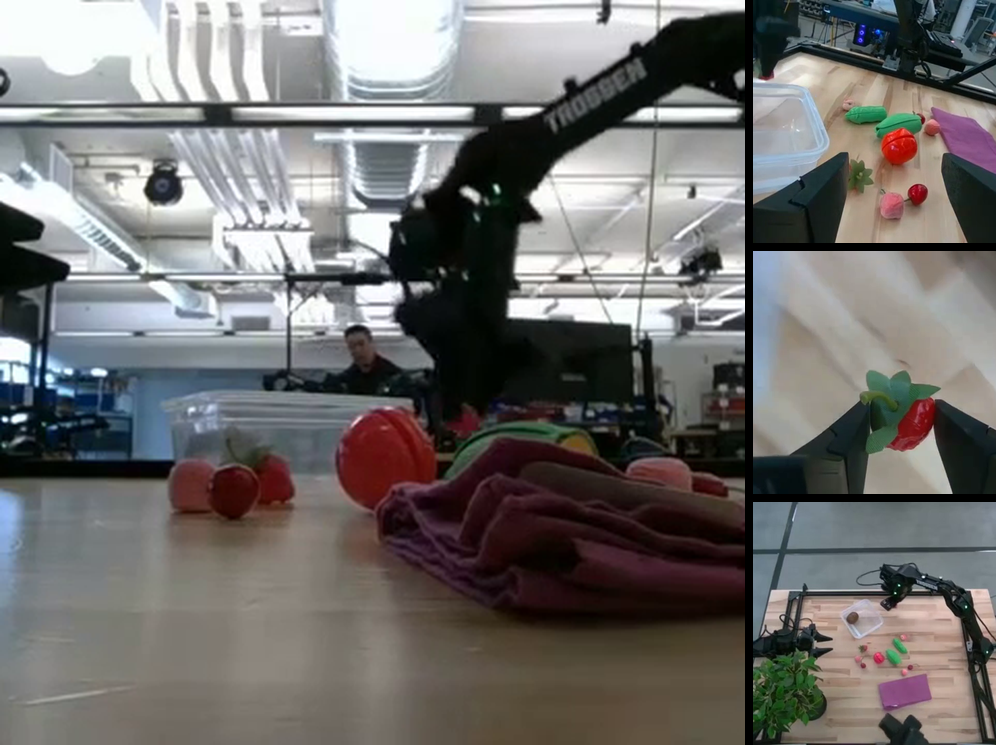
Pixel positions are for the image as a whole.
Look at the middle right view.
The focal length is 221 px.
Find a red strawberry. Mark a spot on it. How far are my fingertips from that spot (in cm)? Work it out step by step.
Where the fingertips would meet: at (908, 410), depth ≈ 10.9 cm
Red strawberry: at (908, 422), depth ≈ 9.7 cm
Forward = object depth - fingertip depth = 9.7 - 10.9 = -1.2 cm
Right of the fingertips ≈ -0.1 cm
Down from the fingertips ≈ 0.4 cm
Straight-line distance = √(forward² + right² + down²) = √((-1.2)² + (-0.1)² + 0.4²) = 1.3 cm
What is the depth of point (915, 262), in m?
0.15
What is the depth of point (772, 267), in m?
0.17
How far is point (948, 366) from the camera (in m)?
0.16
